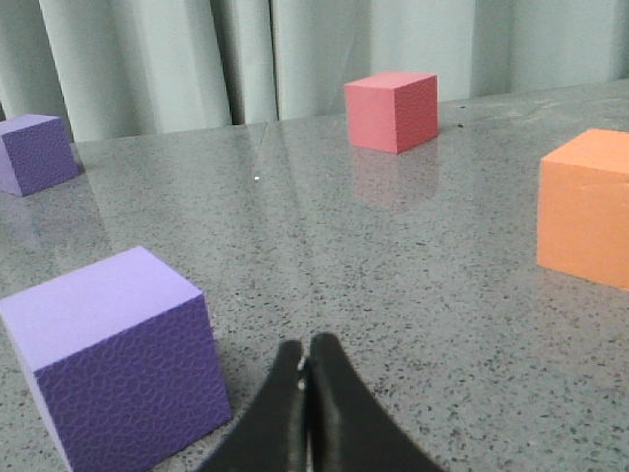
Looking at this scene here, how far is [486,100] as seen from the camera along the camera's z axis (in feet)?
2.137

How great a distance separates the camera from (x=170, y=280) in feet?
0.724

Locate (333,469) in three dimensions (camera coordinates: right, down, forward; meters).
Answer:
(0.002, 0.029, 0.071)

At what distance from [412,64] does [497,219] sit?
0.379m

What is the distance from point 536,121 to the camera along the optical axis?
562mm

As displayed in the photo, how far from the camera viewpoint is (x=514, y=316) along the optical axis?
0.908 feet

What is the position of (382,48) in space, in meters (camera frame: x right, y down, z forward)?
(0.085, -0.232, 0.701)

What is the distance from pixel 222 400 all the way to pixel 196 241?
7.18 inches

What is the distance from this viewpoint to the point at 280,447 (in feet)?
0.247

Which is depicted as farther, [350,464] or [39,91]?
[39,91]

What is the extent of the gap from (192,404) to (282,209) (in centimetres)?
22.9

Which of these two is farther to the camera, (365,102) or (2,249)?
(365,102)

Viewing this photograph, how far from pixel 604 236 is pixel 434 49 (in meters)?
0.456

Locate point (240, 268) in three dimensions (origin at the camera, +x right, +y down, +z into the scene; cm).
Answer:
(-4.6, 2.0, 35.2)

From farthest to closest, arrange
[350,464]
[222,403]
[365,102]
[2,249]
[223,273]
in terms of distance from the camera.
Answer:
[365,102] > [2,249] > [223,273] > [222,403] > [350,464]

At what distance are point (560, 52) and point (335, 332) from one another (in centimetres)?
56.2

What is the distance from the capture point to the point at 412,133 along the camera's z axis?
0.524 metres

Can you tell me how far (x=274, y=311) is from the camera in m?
0.303

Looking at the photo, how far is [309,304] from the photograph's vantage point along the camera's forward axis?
0.306 m

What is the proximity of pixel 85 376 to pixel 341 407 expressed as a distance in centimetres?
13.2

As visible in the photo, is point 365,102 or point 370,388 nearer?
point 370,388

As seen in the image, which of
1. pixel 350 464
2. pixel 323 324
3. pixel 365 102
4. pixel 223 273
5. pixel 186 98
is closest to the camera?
pixel 350 464

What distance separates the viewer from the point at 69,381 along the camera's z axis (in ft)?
0.608
